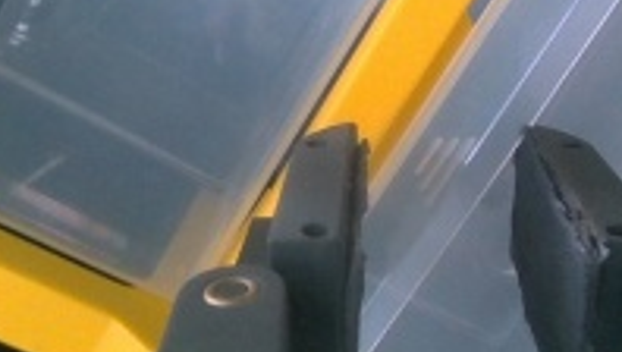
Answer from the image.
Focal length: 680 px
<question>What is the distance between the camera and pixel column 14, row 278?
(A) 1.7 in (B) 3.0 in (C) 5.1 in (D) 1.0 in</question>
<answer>(C) 5.1 in</answer>
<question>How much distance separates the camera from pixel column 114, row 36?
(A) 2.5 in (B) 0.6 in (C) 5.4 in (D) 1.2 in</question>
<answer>(C) 5.4 in</answer>
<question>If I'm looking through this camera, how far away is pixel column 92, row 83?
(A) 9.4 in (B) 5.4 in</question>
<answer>(B) 5.4 in</answer>
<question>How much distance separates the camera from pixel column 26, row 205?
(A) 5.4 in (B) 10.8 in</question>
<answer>(A) 5.4 in</answer>
